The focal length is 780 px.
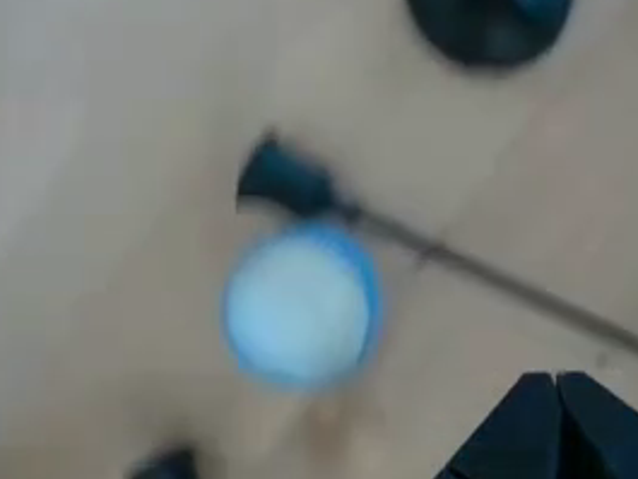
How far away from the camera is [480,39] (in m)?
0.306

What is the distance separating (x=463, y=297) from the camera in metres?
0.328

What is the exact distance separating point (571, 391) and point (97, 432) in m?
0.303

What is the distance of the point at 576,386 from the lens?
3.71 inches

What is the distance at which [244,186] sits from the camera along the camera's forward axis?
1.031 ft

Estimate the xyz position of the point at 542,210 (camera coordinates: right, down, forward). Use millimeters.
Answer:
(94, -12, 319)

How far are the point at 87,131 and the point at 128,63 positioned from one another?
0.107 feet

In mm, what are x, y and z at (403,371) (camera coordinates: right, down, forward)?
(37, 57, 336)

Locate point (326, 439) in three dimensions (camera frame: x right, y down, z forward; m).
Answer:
(0.004, 0.088, 0.345)

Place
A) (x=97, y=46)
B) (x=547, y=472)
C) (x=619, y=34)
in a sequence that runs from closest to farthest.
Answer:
(x=547, y=472)
(x=619, y=34)
(x=97, y=46)

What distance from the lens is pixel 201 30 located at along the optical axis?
1.099 feet

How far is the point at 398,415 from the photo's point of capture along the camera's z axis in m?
0.338

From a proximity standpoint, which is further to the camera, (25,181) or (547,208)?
(25,181)

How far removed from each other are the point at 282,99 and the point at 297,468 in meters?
0.159

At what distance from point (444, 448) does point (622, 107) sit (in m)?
0.166

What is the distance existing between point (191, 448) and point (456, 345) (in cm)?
12.4

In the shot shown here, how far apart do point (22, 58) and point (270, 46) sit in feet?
0.330

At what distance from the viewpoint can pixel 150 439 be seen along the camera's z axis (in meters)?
0.357

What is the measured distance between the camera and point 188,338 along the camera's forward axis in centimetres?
34.9

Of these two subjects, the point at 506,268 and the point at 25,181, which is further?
the point at 25,181

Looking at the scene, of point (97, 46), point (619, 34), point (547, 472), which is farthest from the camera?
point (97, 46)

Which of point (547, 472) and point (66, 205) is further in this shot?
point (66, 205)

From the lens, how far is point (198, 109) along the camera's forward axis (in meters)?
0.339
